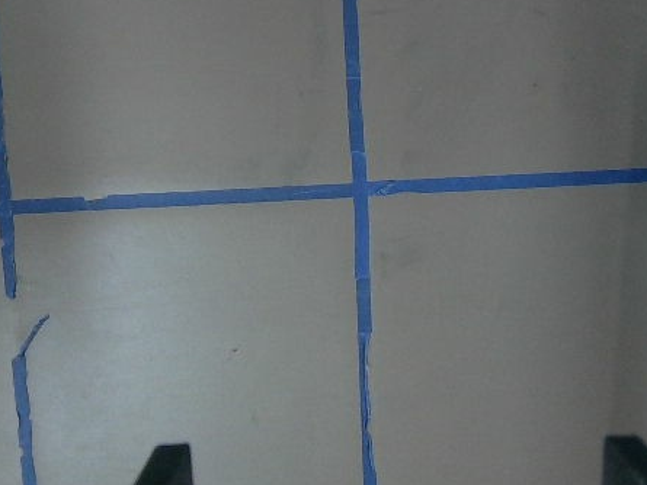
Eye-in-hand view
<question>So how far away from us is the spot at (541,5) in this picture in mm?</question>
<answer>444</answer>
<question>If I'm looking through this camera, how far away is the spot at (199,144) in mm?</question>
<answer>463</answer>
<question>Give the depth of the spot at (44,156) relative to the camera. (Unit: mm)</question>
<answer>466</answer>
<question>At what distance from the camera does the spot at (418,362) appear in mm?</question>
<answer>485</answer>
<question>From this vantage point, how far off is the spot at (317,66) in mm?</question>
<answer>454</answer>
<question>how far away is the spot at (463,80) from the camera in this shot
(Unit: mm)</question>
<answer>453</answer>
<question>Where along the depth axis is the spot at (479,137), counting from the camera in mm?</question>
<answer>459</answer>
